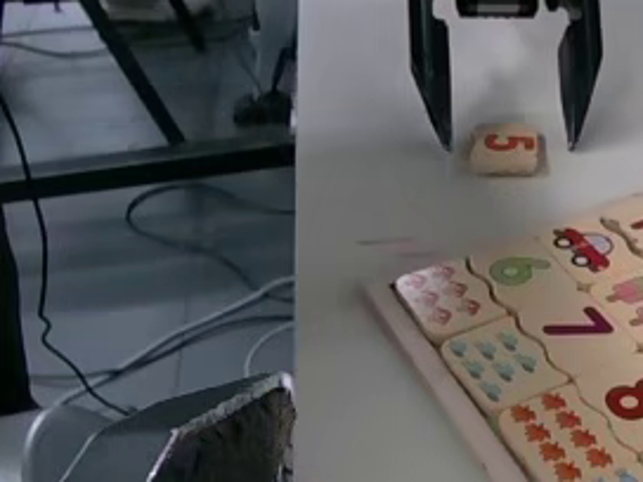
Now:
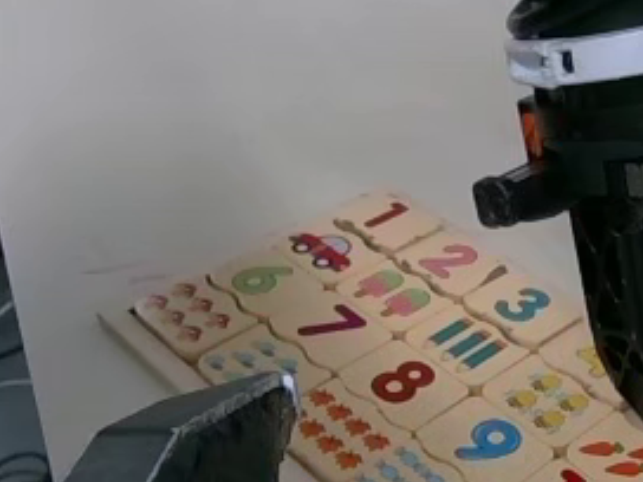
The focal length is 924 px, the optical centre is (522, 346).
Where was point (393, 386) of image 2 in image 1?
[628, 401]
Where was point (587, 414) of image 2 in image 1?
out of view
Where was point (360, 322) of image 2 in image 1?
[607, 328]
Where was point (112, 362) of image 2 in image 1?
[366, 335]
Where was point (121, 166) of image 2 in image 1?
[412, 143]
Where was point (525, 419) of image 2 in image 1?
out of view
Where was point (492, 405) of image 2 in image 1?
out of view
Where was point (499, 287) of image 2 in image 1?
out of view
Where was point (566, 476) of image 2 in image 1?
out of view
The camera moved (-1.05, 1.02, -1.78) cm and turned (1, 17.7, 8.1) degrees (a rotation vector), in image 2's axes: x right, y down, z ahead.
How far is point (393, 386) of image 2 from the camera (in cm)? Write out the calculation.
Same point in image 1: (628, 401)
Lens distortion: small
Corrected for the turn = (628, 401) rotated by (-1, -17.7, -8.1) degrees = (349, 423)
Disparity in x = 349 - 393 = -44 px
Pixels from centre = 349 - 522 = -173 px
Depth = (focal length * move right - pixels from centre * move ahead) / disparity = (924 * (-1.05) - (-173) * (-1.78)) / (-44) = (-970.2 - 307.94) / (-44) = -1278.14 / (-44) = 29.0 cm
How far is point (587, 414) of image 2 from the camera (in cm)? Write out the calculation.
Same point in image 1: out of view, so can't triangulate
Depth ~ 28.6 cm
